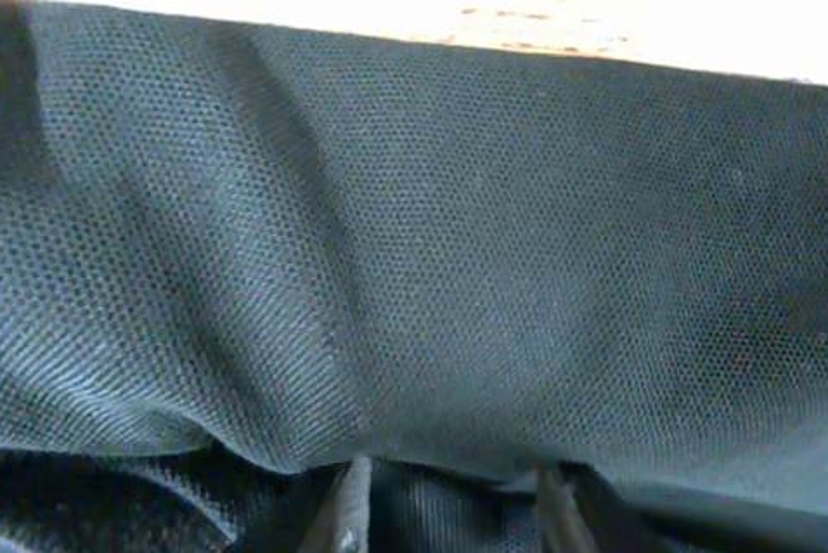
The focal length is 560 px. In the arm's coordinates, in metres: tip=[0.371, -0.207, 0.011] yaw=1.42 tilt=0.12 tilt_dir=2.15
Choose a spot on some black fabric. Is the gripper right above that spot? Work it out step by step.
Black fabric: at (291, 248)
Spot straight below the gripper: (451, 456)
Error right in the picture ≈ -0.021 m
Error up in the picture ≈ 0.041 m
Picture right, in the arm's axes = (cos(yaw), sin(yaw)) = (cos(1.42), sin(1.42)) = (0.150, 0.989)
Picture up, in the arm's axes = (-sin(yaw), cos(yaw)) = (-0.989, 0.150)
Move = error right × picture right + error up × picture up = -0.021 × (0.150, 0.989) + 0.041 × (-0.989, 0.150) = (-0.044, -0.015) m
Goal = tip + move = (0.371, -0.207) + (-0.044, -0.015) = (0.327, -0.222) m
Length of the move = √((-0.044)² + (-0.015)²) = 0.046 m
Lined up (within 0.02 m)? 0.046 ≥ 0.02, so no
